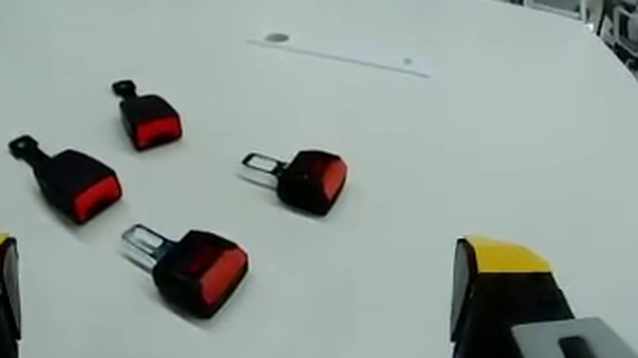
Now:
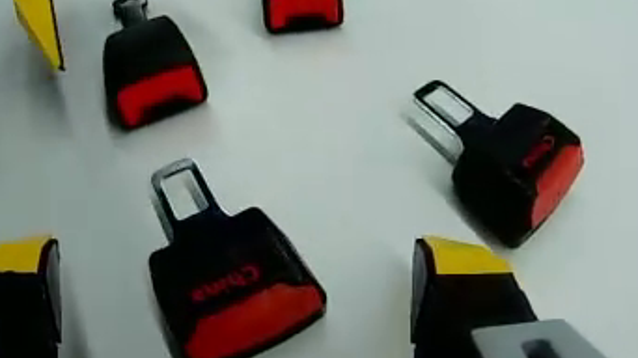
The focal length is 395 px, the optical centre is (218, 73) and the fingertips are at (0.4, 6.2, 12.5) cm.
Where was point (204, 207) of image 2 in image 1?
[162, 241]
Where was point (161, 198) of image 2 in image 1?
[133, 245]
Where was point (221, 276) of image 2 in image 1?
[197, 256]
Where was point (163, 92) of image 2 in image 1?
[98, 194]
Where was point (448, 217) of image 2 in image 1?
[283, 214]
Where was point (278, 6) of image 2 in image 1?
[142, 132]
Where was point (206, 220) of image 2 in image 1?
[168, 245]
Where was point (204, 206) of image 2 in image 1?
[161, 240]
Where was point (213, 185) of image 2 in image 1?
[157, 230]
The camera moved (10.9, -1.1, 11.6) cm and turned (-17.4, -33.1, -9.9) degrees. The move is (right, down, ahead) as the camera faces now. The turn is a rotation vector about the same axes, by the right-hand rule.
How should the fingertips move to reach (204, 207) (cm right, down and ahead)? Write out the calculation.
Same point in image 1: (162, 241)
Lens distortion: too large to triangulate
Estimated depth ≈ 15.3 cm
Right of the camera ≈ -0.6 cm
Down from the camera ≈ 5.4 cm
From the fingertips = (right, down, depth) - fingertips = (-0.6, 5.4, 15.3) - (0.4, 6.2, 12.5) = (-1.0, -0.8, 2.8) cm
Between the fingers? no
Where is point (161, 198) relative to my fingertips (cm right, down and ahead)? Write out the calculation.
Same point in image 1: (133, 245)
Lens distortion: too large to triangulate
Estimated depth ≈ 16.5 cm
Right of the camera ≈ -2.5 cm
Down from the camera ≈ 5.4 cm
From the fingertips = (right, down, depth) - fingertips = (-2.5, 5.4, 16.5) - (0.4, 6.2, 12.5) = (-2.9, -0.8, 4.0) cm
Between the fingers? no
